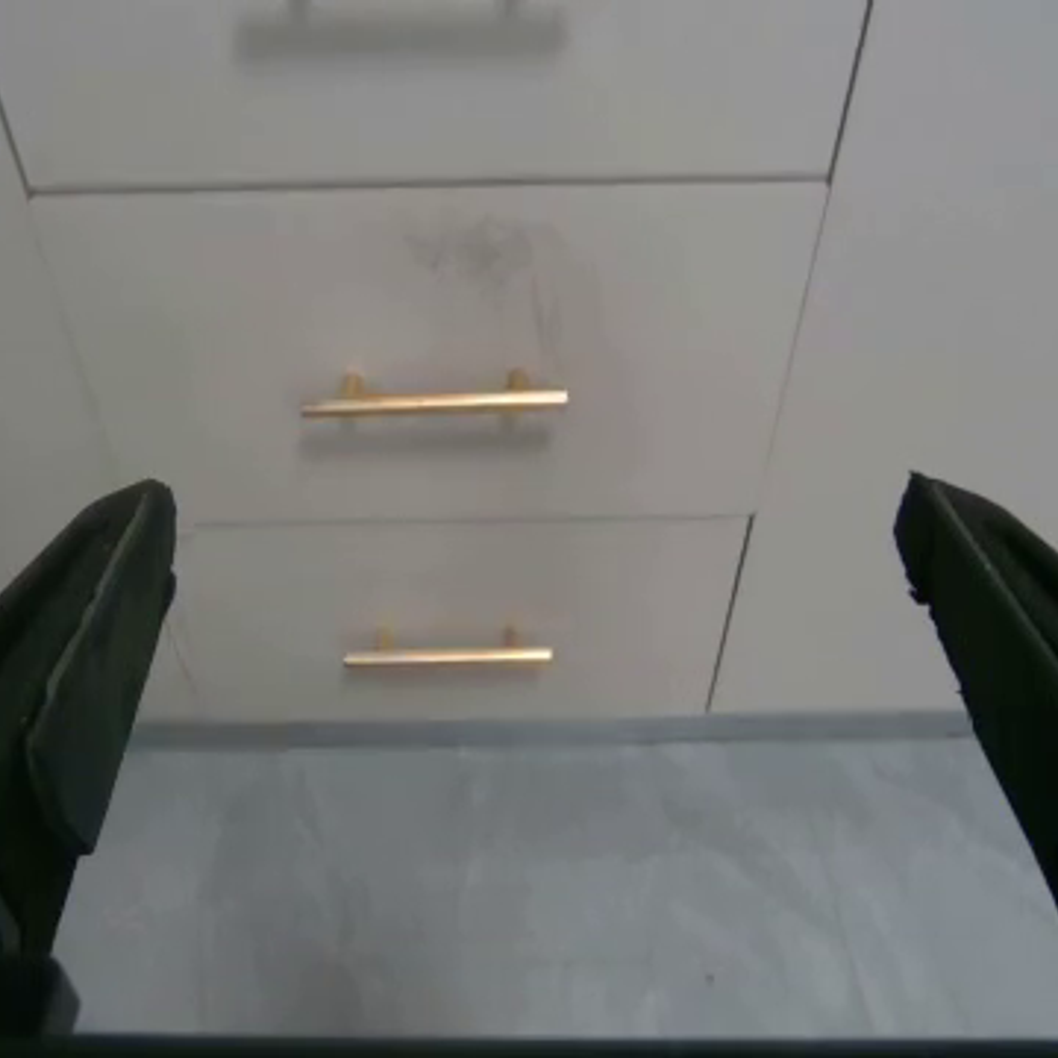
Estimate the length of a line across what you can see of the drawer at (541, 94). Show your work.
True size ≈ 39.7 cm
Edge pixels: (1, 94), (844, 94)
Size in pixels = 844 − 1 = 843 px
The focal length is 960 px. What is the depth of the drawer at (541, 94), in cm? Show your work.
Distance from the camera = focal length × true size / size in pixels = 960 × 39.7 / 843 = 45.2 cm
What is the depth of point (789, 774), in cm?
82.5
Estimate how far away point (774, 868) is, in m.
0.769
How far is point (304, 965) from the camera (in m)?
0.729
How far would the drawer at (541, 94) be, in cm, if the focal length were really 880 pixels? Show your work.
Distance from the camera = focal length × true size / size in pixels = 880 × 39.7 / 843 = 41.4 cm
